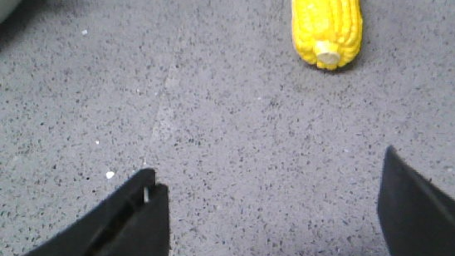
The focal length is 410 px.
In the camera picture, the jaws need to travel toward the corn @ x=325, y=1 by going up.
